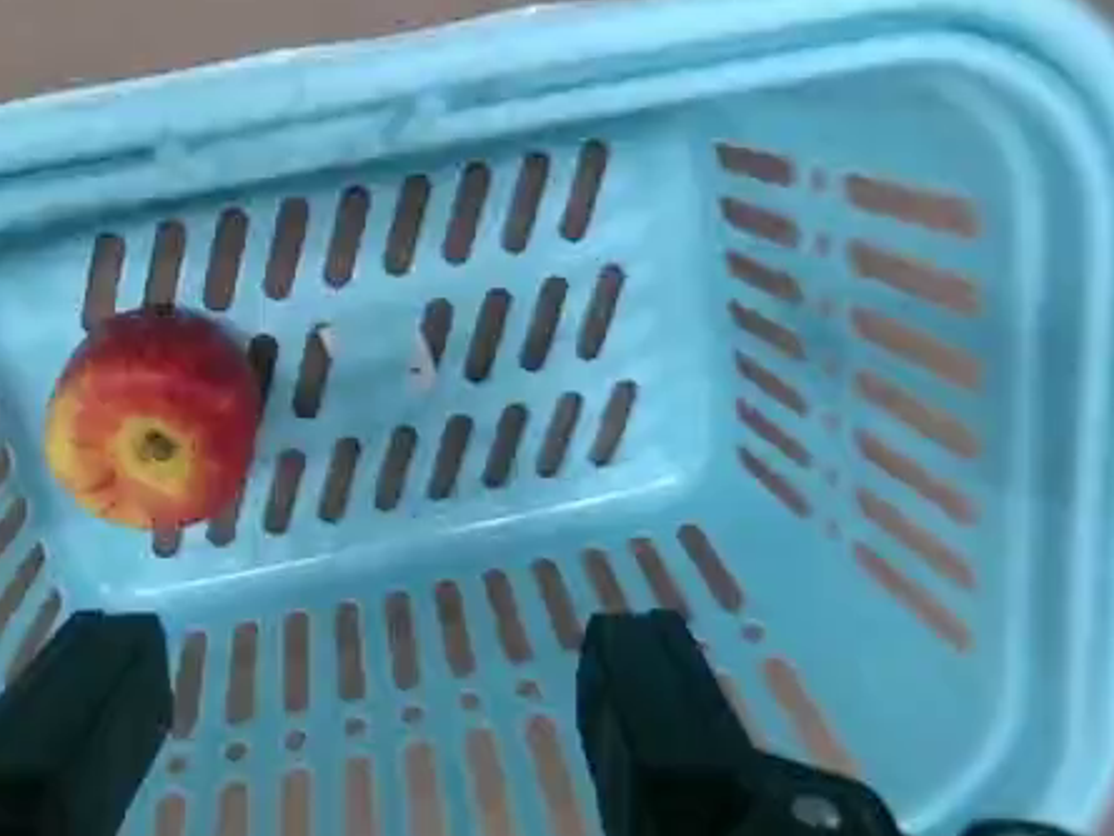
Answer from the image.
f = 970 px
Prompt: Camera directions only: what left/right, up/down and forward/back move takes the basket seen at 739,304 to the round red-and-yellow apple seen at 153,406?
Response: 0.192 metres to the left, 0.032 metres down, 0.047 metres back

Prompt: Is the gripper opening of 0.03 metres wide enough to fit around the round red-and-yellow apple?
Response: No

